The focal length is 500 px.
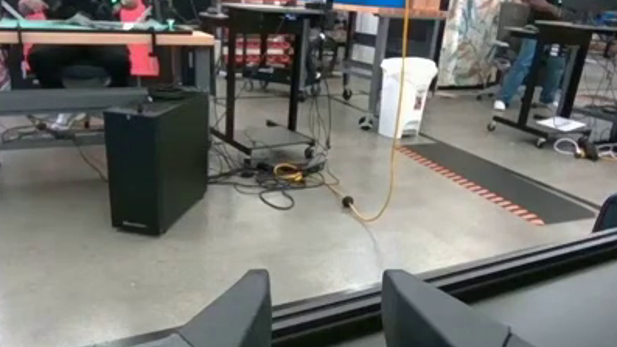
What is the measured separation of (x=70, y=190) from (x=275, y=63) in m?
1.656

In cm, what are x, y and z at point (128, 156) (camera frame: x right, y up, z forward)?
(-74.8, 7.0, 205.2)

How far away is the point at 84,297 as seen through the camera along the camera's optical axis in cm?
171.6

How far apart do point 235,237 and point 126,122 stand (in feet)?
2.223

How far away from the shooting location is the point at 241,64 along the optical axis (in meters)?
3.480

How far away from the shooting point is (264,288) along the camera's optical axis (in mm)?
93

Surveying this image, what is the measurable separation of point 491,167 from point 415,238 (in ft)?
4.338

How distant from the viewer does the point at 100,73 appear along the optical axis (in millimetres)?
2325

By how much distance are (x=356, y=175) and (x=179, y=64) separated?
4.084ft

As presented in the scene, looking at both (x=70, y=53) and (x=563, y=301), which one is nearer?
(x=563, y=301)

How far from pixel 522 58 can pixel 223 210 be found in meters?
3.104

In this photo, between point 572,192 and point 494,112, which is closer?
point 572,192

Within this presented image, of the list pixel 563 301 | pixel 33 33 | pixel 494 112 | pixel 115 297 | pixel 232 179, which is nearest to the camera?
pixel 563 301

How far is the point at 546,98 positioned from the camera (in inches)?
174.10

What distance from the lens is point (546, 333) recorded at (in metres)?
0.399

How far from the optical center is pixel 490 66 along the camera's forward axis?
5409mm

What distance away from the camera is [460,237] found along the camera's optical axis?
2.402 metres

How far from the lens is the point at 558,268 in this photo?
1.648 feet

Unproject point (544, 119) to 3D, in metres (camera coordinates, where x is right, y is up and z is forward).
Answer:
(1.947, 0.444, 4.286)

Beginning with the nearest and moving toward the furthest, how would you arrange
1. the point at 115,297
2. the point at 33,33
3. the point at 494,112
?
the point at 115,297 → the point at 33,33 → the point at 494,112

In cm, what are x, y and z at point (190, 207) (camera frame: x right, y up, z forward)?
(-58.8, -17.1, 246.5)

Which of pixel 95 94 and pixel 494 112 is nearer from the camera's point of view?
pixel 95 94

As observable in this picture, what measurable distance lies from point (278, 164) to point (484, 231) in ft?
4.026
